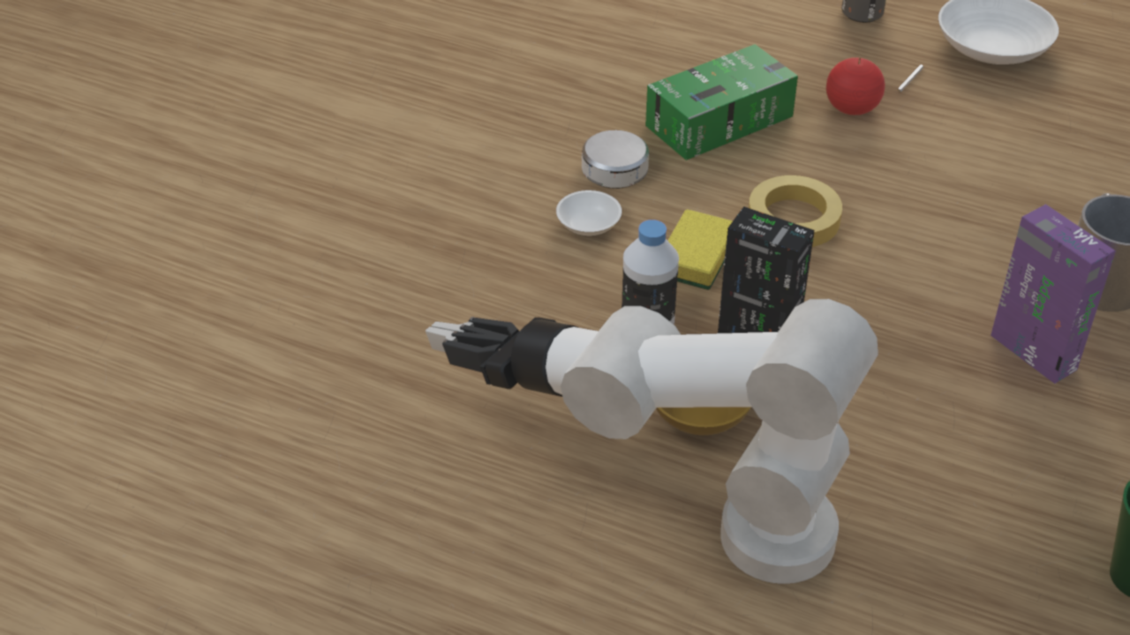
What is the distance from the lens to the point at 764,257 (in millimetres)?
1606

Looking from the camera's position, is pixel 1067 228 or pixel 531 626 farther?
pixel 1067 228

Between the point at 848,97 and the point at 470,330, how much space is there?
0.72m

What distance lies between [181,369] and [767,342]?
2.293 feet

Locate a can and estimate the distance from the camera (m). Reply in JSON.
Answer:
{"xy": [614, 159], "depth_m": 1.927}

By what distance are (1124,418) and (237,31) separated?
1317 mm

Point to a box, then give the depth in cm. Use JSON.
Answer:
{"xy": [720, 101], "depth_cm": 196.4}

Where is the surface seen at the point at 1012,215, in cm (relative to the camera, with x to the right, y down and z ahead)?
(55.5, -12.7, 190.1)

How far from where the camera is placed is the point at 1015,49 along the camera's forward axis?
7.108 feet

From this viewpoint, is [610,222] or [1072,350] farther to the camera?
[610,222]

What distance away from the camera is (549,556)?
150.9 centimetres

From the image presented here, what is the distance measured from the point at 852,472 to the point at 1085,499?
0.774 ft

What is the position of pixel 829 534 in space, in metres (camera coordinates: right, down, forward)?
(0.256, 0.211, 1.485)

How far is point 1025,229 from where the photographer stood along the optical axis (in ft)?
5.33

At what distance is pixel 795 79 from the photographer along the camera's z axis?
2.01 m

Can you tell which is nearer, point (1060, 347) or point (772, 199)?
point (1060, 347)

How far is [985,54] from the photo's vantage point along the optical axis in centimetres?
209.9

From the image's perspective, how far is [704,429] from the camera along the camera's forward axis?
158.8cm

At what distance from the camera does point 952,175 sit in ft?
6.43
